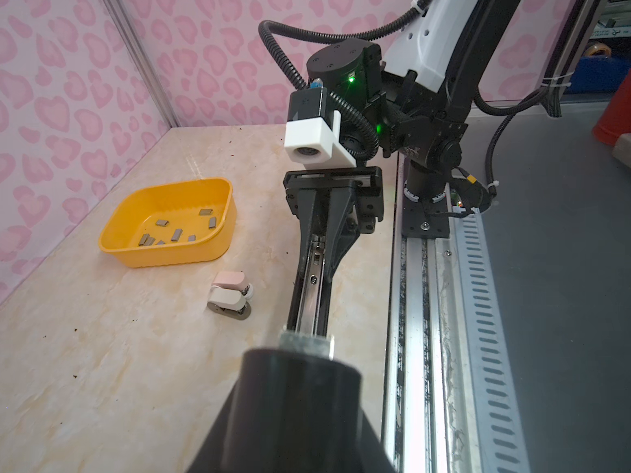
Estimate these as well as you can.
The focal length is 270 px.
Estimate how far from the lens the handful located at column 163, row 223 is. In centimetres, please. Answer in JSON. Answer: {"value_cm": 55.2}
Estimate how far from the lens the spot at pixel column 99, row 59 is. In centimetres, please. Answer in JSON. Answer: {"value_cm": 65.2}
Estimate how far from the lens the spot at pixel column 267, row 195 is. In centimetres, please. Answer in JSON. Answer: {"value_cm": 57.7}
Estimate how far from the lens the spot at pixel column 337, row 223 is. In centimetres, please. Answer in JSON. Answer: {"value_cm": 25.0}
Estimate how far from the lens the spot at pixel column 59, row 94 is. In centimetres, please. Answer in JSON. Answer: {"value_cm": 57.1}
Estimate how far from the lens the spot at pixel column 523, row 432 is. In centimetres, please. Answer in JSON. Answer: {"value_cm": 29.4}
